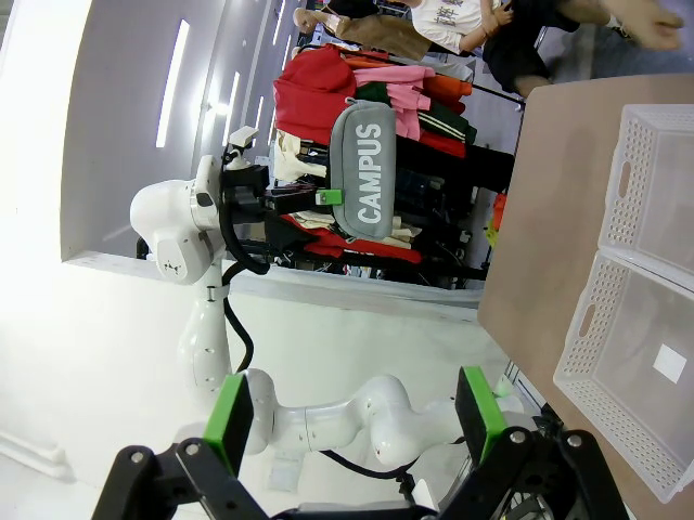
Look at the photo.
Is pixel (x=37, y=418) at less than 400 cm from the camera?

Yes.

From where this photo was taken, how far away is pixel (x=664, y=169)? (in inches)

About 16.4 in.

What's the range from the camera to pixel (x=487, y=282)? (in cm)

About 93.1 cm.

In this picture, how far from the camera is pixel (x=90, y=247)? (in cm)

About 198.5 cm.

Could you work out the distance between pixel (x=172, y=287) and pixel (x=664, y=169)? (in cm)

About 188.0 cm.

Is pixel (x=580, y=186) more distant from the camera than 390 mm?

Yes.

